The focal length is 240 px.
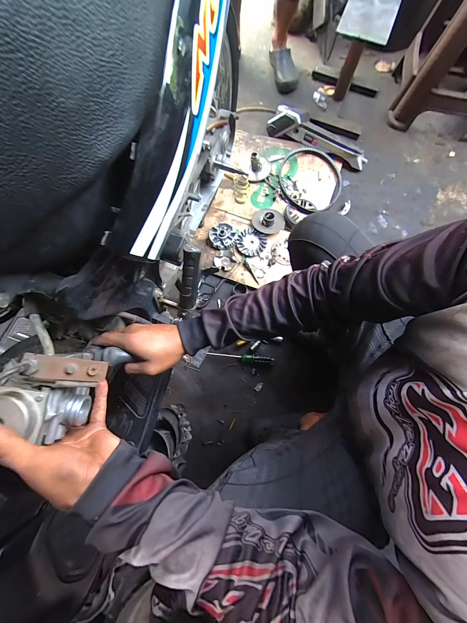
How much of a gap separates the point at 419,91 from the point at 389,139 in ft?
0.477

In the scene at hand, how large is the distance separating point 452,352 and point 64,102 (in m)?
0.351

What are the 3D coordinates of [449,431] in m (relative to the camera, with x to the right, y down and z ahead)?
(0.188, 0.104, 0.208)

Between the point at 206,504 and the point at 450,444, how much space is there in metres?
0.257

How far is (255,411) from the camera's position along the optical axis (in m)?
0.751

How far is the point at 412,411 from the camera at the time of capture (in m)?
0.251

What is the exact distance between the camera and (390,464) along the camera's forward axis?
28.8 centimetres

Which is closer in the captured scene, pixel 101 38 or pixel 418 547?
pixel 101 38

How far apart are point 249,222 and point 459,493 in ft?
2.816

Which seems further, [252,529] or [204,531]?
[252,529]

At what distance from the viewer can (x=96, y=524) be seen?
0.712 feet

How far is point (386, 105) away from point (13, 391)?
1.411m

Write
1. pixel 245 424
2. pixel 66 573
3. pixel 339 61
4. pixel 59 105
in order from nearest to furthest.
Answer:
1. pixel 59 105
2. pixel 66 573
3. pixel 245 424
4. pixel 339 61

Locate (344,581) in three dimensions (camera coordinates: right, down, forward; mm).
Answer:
(105, 257, 227)

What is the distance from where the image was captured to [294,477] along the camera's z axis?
1.262ft

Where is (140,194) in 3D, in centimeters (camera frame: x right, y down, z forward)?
(-9.5, -11.9, 24.2)

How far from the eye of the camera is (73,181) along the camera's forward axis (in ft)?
0.585

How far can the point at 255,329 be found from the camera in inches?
15.16

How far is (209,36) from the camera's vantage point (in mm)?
243

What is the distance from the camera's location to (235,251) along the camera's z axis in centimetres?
85.1

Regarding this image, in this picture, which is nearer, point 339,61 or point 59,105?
point 59,105

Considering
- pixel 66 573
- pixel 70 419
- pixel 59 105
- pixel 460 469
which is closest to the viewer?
pixel 59 105

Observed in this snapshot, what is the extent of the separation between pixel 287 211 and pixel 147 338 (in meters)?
0.710
